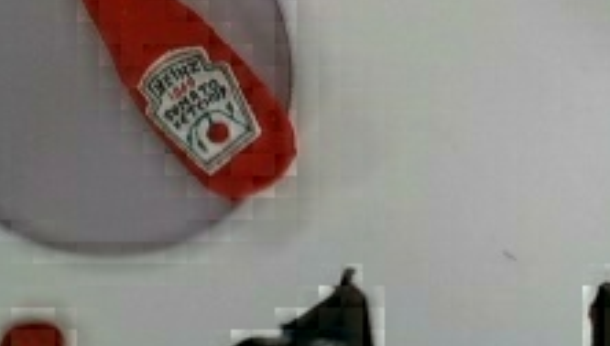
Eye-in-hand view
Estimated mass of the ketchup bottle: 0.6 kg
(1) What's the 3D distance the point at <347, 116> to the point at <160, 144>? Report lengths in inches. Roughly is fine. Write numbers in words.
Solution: Five inches
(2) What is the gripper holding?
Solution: Nothing
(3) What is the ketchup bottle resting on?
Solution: A pale lilac plate
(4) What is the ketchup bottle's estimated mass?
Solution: The ketchup bottle's estimated mass is 0.6 kg.
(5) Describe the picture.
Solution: A red Heinz tomato ketchup bottle lies across a round pale lilac plate on a white surface, with dark gripper parts and a bit of a red object at the bottom edge.
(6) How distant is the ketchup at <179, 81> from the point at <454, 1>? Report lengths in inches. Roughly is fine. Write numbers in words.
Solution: Eight inches
